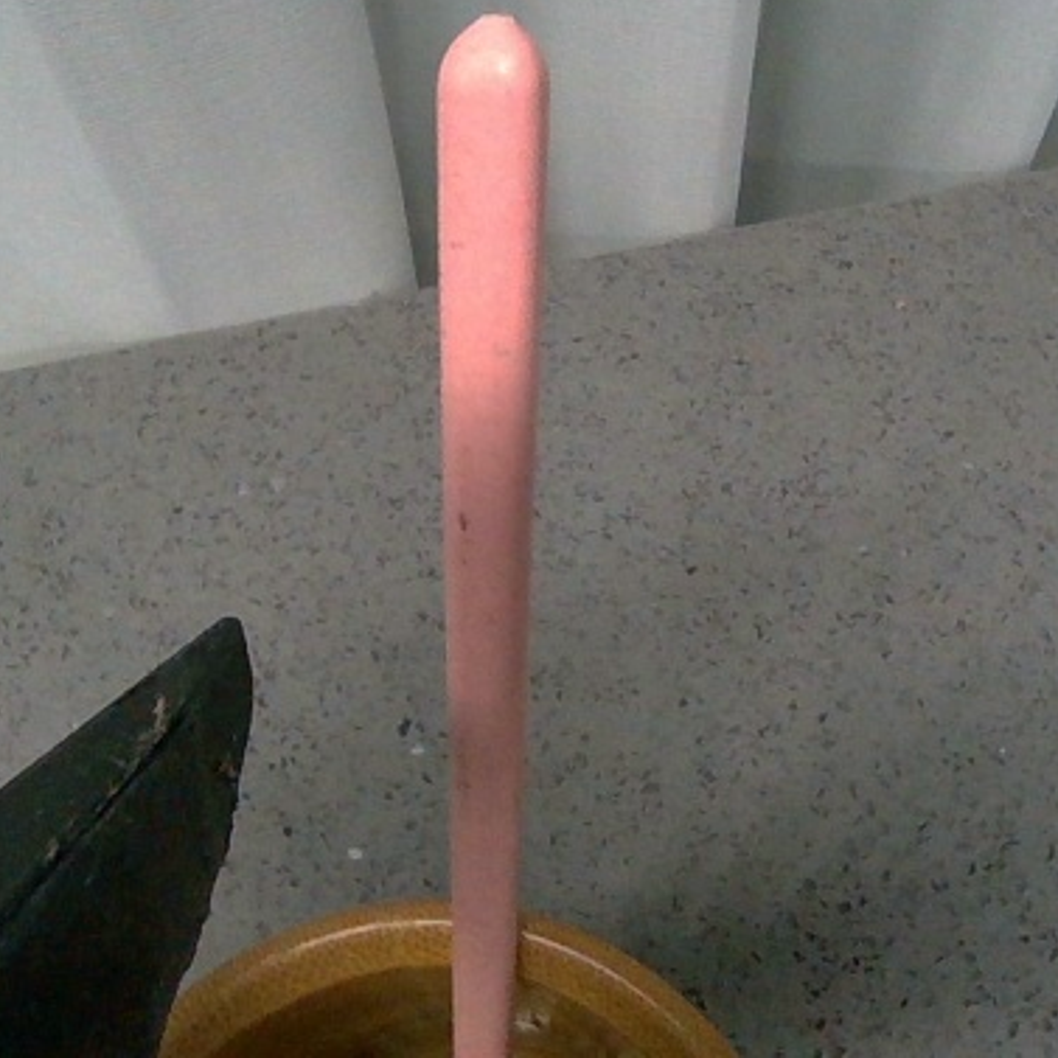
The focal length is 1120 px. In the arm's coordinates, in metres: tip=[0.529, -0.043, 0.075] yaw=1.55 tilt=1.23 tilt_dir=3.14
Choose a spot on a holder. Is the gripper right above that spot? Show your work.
Holder: pixel (402, 1000)
Going straight down, the gripper lands at: (665, 1035)
Gap right in the image ~ -0.032 m
Gap up in the image ~ -0.019 m, after correcting for the viewing angle (in raw pixels, the point is above the landing spot)
Image right, in the arm's axes = (cos(yaw), sin(yaw)) = (cos(1.55), sin(1.55)) = (0.021, 1.000)
Image up, in the arm's axes = (-sin(yaw), cos(yaw)) = (-1.000, 0.021)
Move = gap right * image right + gap up * image up = -0.032 * (0.021, 1.000) + (-0.019) * (-1.000, 0.021) = (0.018, -0.032) m
New position = tip + move = (0.529, -0.043) + (0.018, -0.032) = (0.547, -0.075) m
Distance to move = sqrt(0.018**2 + (-0.032)**2) = 0.037 m
Lined up (within 0.02 m)? 0.037 >= 0.02, so no
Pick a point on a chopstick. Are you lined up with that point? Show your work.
Chopstick: pixel (489, 500)
Going straight down, the gripper lands at: (665, 1035)
Gap right in the image ~ -0.016 m
Gap up in the image ~ 0.005 m
Image right, in the arm's axes = (cos(yaw), sin(yaw)) = (cos(1.55), sin(1.55)) = (0.021, 1.000)
Image up, in the arm's axes = (-sin(yaw), cos(yaw)) = (-1.000, 0.021)
Move = gap right * image right + gap up * image up = -0.016 * (0.021, 1.000) + 0.005 * (-1.000, 0.021) = (-0.005, -0.016) m
New position = tip + move = (0.529, -0.043) + (-0.005, -0.016) = (0.524, -0.059) m
Distance to move = sqrt((-0.005)**2 + (-0.016)**2) = 0.017 m
Lined up (within 0.02 m)? 0.017 < 0.02, so yes
